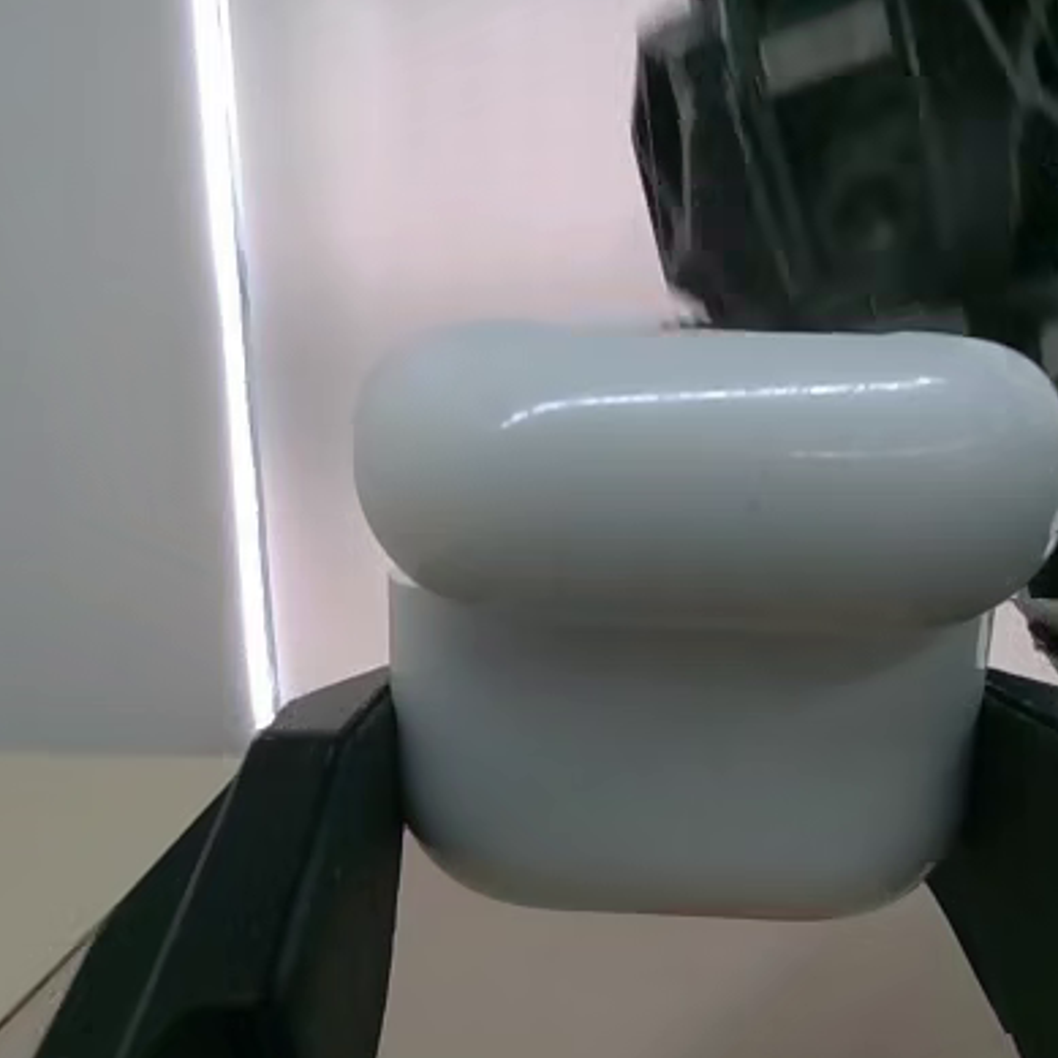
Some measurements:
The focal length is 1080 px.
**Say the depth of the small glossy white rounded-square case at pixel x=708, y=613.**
0.08 metres

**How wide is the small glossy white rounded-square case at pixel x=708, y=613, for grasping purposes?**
0.05 metres

